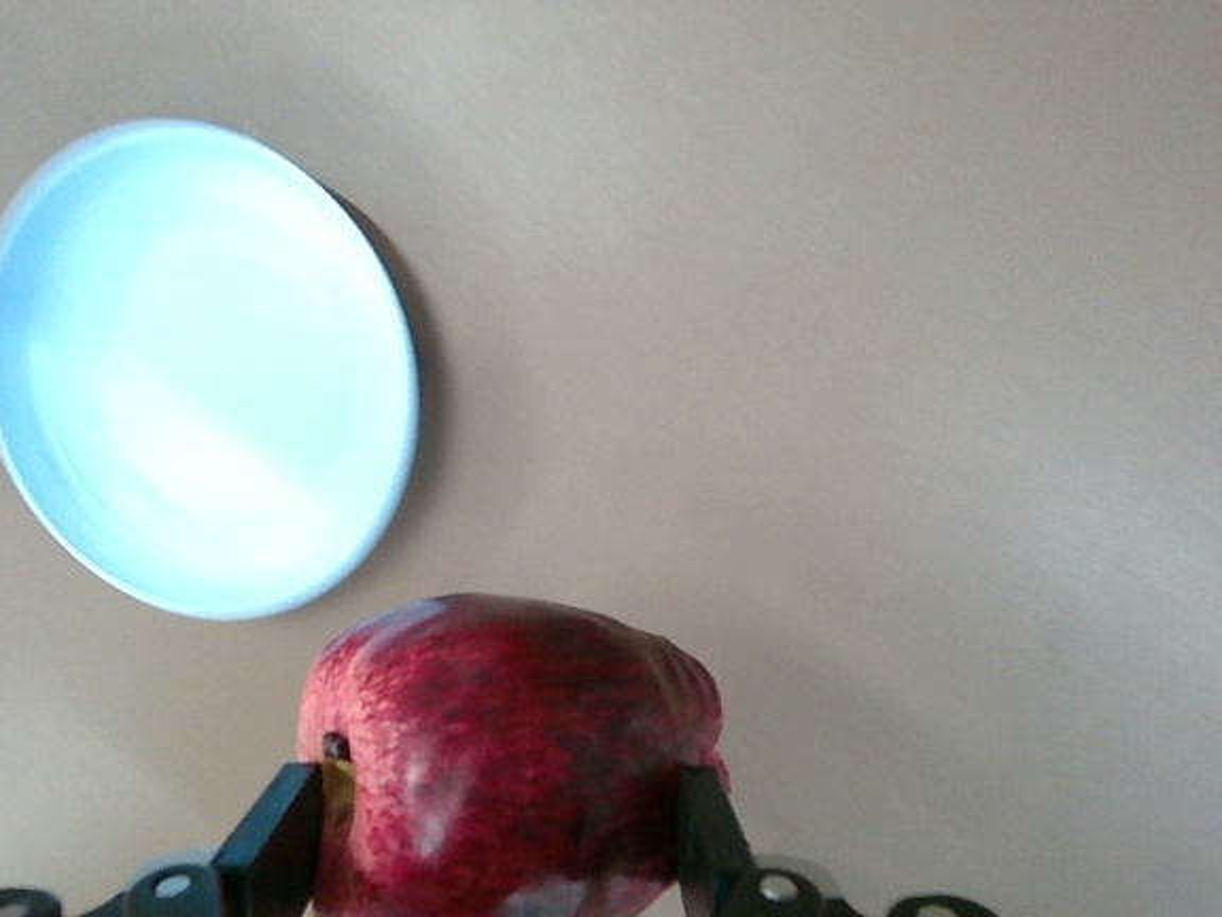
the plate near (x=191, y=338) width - 20 centimetres
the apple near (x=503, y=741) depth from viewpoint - 12 centimetres
